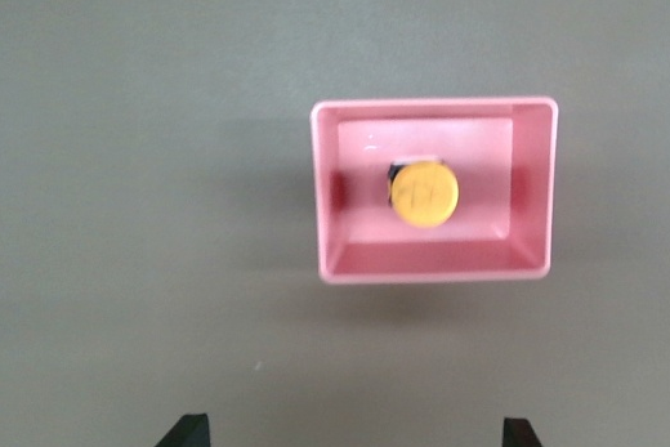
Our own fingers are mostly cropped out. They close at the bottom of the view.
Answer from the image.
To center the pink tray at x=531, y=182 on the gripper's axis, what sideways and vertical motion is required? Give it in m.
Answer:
right: 0.104 / up: 0.084
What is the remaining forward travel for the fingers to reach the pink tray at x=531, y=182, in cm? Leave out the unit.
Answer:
17.6
